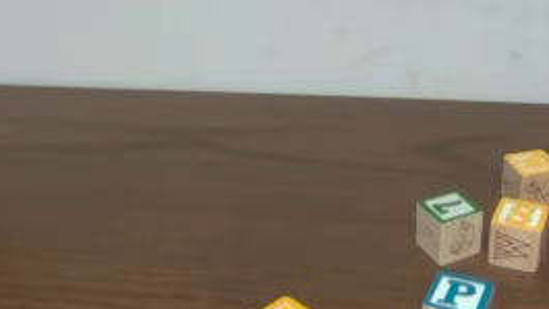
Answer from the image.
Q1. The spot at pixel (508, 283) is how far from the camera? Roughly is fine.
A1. From the lens, the spot at pixel (508, 283) is about 36 cm away.

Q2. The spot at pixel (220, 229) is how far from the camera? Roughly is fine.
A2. From the lens, the spot at pixel (220, 229) is about 45 cm away.

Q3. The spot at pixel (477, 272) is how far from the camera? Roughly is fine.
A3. From the lens, the spot at pixel (477, 272) is about 38 cm away.

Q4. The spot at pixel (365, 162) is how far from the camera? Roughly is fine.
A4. From the lens, the spot at pixel (365, 162) is about 51 cm away.

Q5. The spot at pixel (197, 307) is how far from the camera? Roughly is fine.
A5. From the lens, the spot at pixel (197, 307) is about 38 cm away.

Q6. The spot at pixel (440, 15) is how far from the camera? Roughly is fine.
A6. From the lens, the spot at pixel (440, 15) is about 57 cm away.

